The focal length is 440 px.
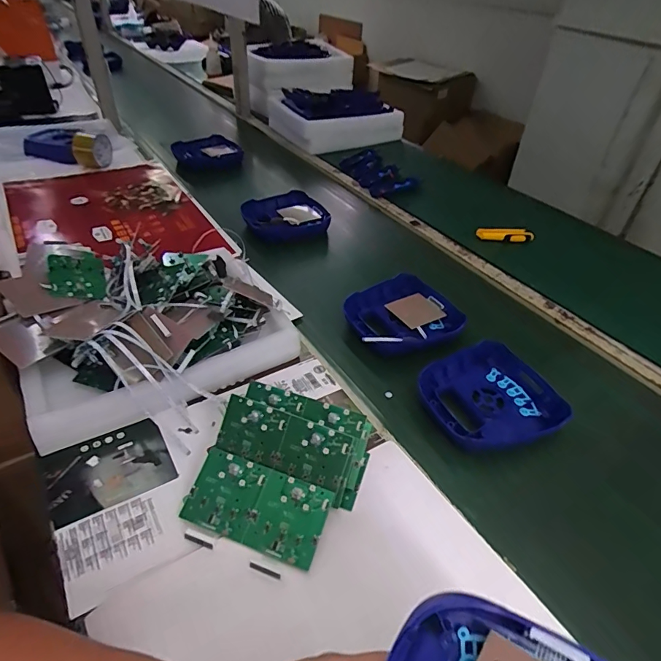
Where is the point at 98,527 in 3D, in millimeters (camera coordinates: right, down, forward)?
(-242, 206, 464)

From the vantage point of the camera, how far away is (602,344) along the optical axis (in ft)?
2.426

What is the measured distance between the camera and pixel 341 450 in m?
0.479

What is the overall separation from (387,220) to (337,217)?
0.430ft

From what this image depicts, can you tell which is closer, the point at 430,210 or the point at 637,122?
the point at 430,210

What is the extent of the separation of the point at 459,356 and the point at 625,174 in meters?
1.588

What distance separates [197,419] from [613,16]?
6.951ft

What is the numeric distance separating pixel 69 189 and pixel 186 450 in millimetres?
923

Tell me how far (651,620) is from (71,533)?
24.24 inches

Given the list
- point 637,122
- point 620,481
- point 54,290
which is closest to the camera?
point 620,481

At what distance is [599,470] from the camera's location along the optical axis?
55.0 centimetres

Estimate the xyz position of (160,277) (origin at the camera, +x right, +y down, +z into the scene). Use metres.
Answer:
(-0.238, -0.074, 0.623)

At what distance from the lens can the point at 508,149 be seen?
7.321ft

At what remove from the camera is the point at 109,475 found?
0.510 meters

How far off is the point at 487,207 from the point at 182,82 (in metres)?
1.419

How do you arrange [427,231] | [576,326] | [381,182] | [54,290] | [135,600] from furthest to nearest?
[381,182] → [427,231] → [576,326] → [54,290] → [135,600]

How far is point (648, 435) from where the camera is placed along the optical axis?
0.558 meters

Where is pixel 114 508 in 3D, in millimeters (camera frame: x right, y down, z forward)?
(-234, 192, 479)

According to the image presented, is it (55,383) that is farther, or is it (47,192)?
(47,192)

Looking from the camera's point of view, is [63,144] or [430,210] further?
[63,144]

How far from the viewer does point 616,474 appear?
0.544m

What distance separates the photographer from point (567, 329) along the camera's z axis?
76.7 cm

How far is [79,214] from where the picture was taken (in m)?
1.012
